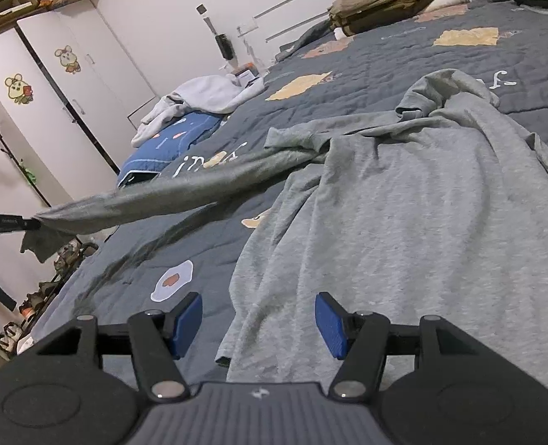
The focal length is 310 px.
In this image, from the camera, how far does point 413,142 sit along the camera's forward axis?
0.359 metres

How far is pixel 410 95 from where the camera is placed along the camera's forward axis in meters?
0.386

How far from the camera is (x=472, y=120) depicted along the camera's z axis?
0.931 ft

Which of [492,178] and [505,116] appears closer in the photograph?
[492,178]

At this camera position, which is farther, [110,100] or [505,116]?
[110,100]

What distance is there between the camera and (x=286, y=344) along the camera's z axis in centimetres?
23.3

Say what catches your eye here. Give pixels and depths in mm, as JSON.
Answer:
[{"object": "grey long-sleeved shirt", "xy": [429, 216], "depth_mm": 254}]

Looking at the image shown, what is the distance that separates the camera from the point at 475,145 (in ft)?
0.869

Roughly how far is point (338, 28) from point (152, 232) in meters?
1.300

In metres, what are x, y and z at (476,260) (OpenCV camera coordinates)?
(0.151, 0.028, 0.195)

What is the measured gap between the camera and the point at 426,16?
3.182ft

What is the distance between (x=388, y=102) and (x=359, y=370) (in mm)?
528

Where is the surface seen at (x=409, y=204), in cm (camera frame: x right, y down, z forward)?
(13.2, -1.7, 28.1)

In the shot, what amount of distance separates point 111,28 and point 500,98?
8.998 feet

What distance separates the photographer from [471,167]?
0.255 metres

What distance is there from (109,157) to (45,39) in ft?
3.532

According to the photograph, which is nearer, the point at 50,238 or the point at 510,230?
the point at 510,230

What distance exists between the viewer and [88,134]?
1.778 m
